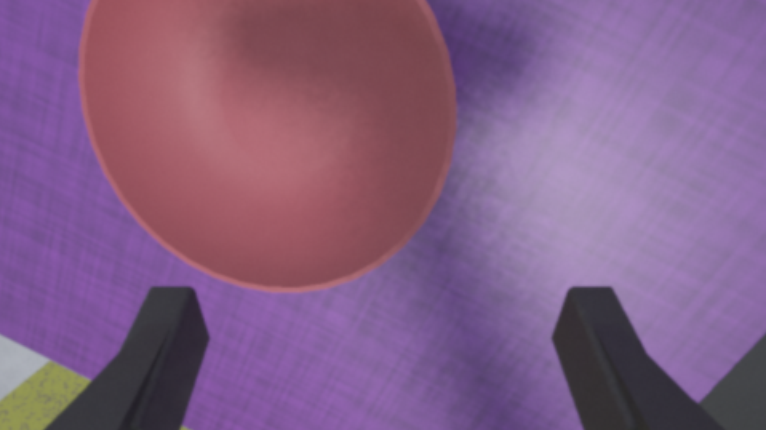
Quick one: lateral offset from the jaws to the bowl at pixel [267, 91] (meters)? left: 0.058 m
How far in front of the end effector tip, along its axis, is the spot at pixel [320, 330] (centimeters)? approximately 12.7 cm
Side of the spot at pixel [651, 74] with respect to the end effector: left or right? right
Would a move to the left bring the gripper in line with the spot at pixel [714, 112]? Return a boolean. false
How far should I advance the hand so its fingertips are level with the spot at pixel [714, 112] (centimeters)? approximately 13.5 cm
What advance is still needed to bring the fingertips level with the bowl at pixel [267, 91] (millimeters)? approximately 170 mm
